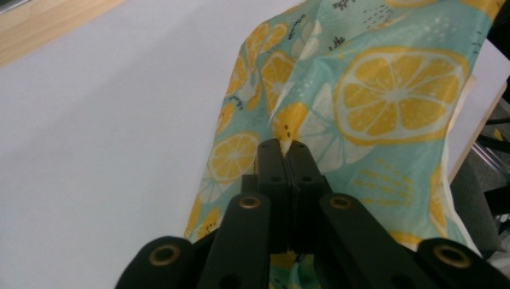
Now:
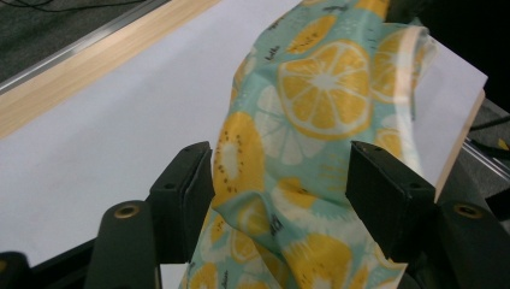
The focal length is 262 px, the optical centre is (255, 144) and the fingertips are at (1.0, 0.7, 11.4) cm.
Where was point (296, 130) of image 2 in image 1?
[344, 139]
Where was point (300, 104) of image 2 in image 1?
[359, 115]
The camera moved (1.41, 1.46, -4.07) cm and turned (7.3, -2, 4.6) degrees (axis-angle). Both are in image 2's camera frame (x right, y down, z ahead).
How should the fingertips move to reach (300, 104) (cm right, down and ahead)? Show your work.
Match in image 1: (359, 115)
Lens distortion: small
With the camera's turn undone = (359, 115) rotated by (-7.3, 2, -4.6) degrees = (368, 140)
Parallax in x = 368 − 300 = 68 px
Pixels from centre = 368 − 255 = 113 px
Depth = (focal length × move right − pixels from centre × move ahead) / parallax = (262 × 1.41 − 113 × (-4.07)) / 68 = (369.42 − (-459.91)) / 68 = 829.33 / 68 = 12.2 cm
Right of the camera = (x − centre x) × depth / focal length = (300 − 255) × 12.2 / 262 = 2.1 cm
Down from the camera = (y − centre y) × depth / focal length = (104 − 144) × 12.2 / 262 = -1.9 cm
Offset = (right, down, depth) − fingertips = (2.1, -1.9, 12.2) − (1.0, 0.7, 11.4) = (1.1, -2.6, 0.8) cm
Would closing now pinch that exact spot? no
